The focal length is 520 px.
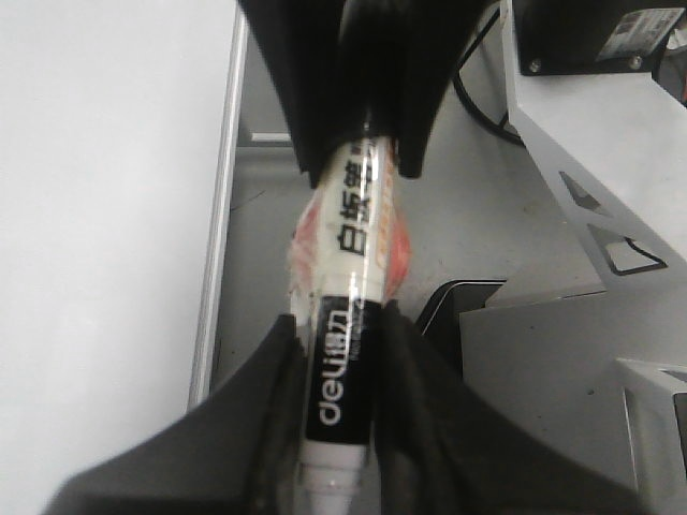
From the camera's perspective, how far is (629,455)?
1.629ft

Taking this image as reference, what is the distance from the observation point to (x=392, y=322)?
0.116 metres

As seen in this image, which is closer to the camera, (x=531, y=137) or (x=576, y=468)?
(x=576, y=468)

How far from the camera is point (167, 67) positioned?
42.7 centimetres

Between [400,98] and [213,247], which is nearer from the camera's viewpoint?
[400,98]

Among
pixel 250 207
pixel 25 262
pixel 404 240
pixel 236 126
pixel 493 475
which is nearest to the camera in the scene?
pixel 493 475

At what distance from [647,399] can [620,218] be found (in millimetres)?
151

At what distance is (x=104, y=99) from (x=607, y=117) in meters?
0.391

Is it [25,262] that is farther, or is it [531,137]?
[531,137]

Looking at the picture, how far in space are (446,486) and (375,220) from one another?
0.208 feet

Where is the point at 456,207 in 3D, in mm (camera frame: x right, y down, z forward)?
(262, -61, 1228)

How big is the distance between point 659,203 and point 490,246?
2.482ft

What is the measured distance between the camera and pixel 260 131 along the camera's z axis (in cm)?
119.8

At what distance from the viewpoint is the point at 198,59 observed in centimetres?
45.6

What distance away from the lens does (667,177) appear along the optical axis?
17.50 inches

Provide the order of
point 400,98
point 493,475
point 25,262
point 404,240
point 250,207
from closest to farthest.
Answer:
1. point 493,475
2. point 400,98
3. point 404,240
4. point 25,262
5. point 250,207

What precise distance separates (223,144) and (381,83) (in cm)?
36.9

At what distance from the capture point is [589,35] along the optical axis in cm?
38.1

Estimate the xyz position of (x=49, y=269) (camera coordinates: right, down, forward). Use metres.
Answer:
(-0.181, 0.022, 0.325)

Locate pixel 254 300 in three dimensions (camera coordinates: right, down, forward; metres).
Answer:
(-0.195, 0.147, 1.147)

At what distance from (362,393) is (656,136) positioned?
43.8cm

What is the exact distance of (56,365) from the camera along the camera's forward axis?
32.0 centimetres

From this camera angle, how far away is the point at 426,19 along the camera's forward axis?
0.309 ft
